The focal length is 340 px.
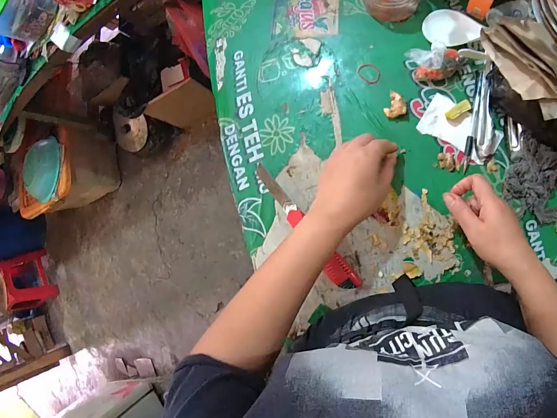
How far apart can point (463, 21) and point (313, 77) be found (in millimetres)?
254

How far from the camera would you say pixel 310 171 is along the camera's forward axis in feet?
1.67

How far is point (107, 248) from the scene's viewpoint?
5.710 feet

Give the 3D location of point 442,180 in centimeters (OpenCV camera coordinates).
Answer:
(23.2, -4.4, 44.3)

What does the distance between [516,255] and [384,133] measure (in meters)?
0.26

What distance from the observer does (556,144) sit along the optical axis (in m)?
0.35

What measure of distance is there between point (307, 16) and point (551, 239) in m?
0.53

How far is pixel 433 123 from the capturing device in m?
0.45

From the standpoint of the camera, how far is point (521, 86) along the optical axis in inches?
11.60

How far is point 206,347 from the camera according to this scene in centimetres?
36.2

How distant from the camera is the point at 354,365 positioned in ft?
0.75

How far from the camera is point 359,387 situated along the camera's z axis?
0.21 m

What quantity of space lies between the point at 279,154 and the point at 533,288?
0.40 metres

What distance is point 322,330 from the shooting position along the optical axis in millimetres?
407

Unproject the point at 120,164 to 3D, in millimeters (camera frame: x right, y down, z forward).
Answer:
(-838, -235, 1625)

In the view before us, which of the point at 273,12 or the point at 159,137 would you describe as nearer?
the point at 273,12

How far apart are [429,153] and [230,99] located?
33.6 cm

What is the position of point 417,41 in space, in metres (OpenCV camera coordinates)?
(0.197, -0.265, 0.447)

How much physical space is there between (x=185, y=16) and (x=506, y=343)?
98.5cm
